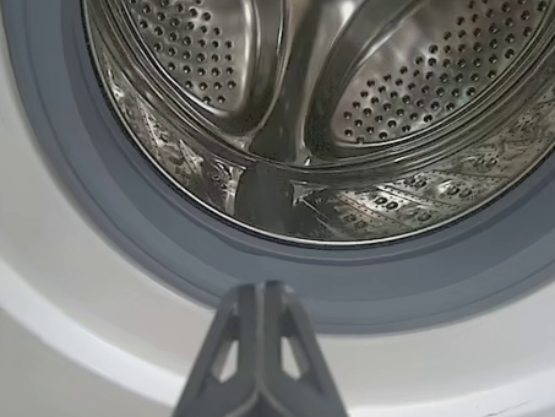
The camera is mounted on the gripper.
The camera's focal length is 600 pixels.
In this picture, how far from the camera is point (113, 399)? 40.9 cm.
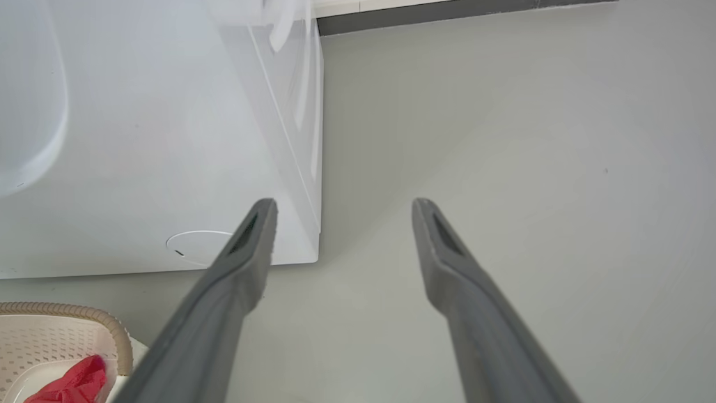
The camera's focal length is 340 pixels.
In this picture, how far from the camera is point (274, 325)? 44.6 cm.
